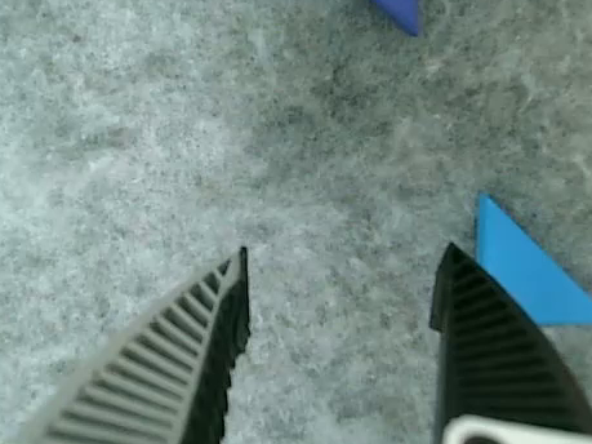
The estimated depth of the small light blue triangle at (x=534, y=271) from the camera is 15 cm.
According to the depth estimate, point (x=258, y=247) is 16 cm from the camera.
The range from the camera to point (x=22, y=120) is 15 cm.
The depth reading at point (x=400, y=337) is 16 cm.
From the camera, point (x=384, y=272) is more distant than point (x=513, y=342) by 6 cm.
